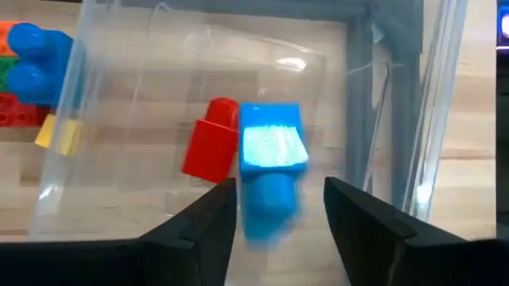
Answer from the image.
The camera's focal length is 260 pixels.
jaw tips to the blue block at <41, 46> forward along the approach axis (mm): 123
end effector approach offset of the red block at <20, 114> (mm): 132
alignment offset from the tool axis to the blue block at <41, 46> (mm; use signs: + is right and up): [-186, 56]
the red block at <20, 114> sideways correction (mm; positive means right): -230
